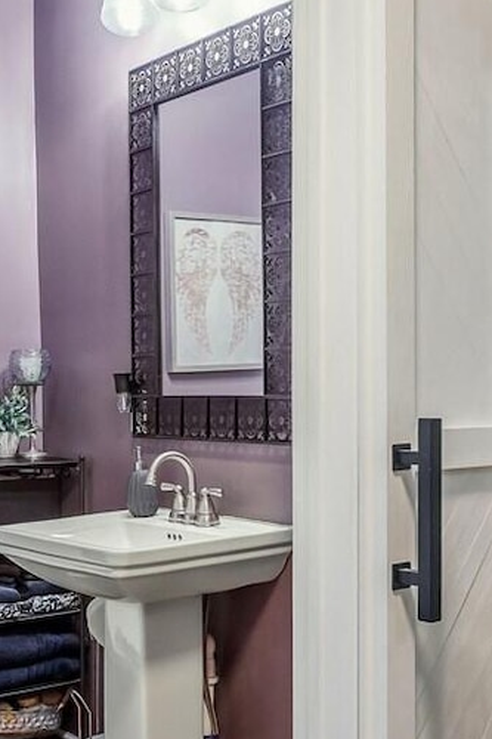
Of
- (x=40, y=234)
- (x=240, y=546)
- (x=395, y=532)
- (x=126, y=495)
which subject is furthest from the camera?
(x=40, y=234)

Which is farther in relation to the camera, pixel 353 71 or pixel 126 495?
pixel 126 495

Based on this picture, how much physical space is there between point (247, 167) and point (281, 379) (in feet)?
1.80

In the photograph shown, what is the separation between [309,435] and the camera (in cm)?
172

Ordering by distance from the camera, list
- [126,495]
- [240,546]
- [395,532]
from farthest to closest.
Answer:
1. [126,495]
2. [240,546]
3. [395,532]

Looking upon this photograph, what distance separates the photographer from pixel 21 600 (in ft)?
9.64

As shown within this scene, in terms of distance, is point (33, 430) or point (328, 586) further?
point (33, 430)

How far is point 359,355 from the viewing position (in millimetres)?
1632

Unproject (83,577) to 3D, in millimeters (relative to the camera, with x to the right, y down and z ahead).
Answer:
(-351, 448, 2173)

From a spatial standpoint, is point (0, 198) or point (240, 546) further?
point (0, 198)

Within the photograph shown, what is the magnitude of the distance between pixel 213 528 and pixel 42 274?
1.34 meters

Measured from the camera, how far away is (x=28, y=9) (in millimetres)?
3518

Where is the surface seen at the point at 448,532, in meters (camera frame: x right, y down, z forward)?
(0.34, 0.27, 1.70)

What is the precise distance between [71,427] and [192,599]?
1032 millimetres

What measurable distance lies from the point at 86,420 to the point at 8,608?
642 mm

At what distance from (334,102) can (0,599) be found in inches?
72.6

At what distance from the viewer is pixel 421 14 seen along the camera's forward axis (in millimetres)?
1701

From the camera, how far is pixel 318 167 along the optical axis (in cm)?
172

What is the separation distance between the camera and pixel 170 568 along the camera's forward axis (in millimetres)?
2160

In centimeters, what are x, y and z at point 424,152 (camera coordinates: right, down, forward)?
(29, -35, 169)

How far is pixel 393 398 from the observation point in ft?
5.28

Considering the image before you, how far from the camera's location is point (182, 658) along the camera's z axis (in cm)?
242

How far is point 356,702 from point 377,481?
14.0 inches
